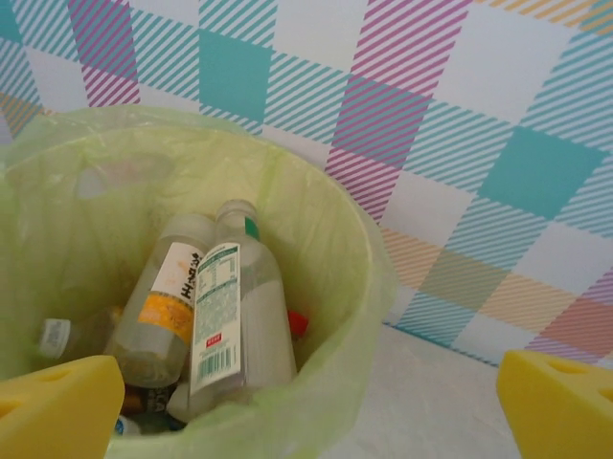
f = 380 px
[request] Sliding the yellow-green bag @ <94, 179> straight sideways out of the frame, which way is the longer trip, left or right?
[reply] right
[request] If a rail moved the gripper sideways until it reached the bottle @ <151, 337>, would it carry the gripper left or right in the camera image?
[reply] left
